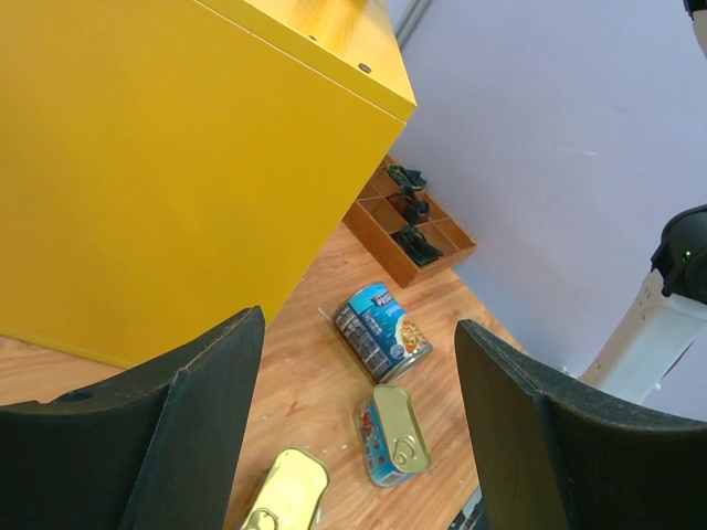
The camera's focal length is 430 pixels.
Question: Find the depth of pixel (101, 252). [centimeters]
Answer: Close to 31.2 cm.

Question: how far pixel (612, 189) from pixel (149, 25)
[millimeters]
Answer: I'd say 775 mm.

